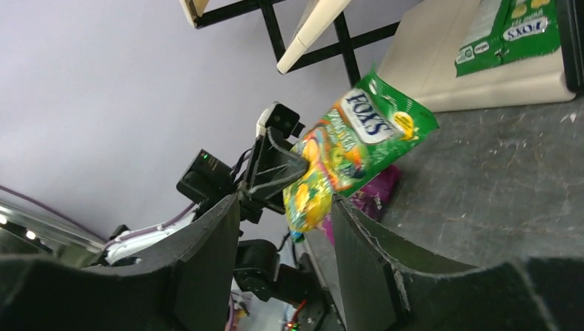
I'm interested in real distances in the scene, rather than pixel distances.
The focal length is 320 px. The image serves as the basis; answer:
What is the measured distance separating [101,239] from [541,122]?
93.0 cm

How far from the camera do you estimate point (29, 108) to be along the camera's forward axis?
731mm

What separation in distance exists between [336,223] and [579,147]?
0.825 ft

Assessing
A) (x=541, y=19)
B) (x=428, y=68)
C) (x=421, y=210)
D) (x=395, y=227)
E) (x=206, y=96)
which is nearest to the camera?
(x=541, y=19)

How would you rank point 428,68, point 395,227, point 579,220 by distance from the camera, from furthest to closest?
point 428,68
point 395,227
point 579,220

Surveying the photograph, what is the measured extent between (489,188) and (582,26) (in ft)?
0.500

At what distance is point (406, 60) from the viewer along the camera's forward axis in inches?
23.15

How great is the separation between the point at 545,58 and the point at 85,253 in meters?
0.977

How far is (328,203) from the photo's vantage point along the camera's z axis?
0.948 ft

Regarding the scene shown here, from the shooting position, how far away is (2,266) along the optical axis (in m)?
0.033

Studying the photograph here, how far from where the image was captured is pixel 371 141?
280mm

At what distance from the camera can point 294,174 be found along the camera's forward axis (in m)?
0.326

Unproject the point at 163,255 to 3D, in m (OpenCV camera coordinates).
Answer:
(-0.031, 0.022, 0.077)

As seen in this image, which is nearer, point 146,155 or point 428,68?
point 428,68

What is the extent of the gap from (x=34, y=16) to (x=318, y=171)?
2.575ft

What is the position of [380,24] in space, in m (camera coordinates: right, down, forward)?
(0.213, -0.339, 0.766)

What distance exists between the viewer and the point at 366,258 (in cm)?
8.2

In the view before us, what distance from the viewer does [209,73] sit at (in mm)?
774

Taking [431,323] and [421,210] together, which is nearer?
[431,323]

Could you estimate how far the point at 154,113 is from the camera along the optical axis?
77.4 centimetres

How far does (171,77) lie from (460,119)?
63.6 centimetres

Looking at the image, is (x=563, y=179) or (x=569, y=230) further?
(x=563, y=179)

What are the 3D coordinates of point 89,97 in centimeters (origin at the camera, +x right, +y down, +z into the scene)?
(-48.2, -16.1, 74.5)
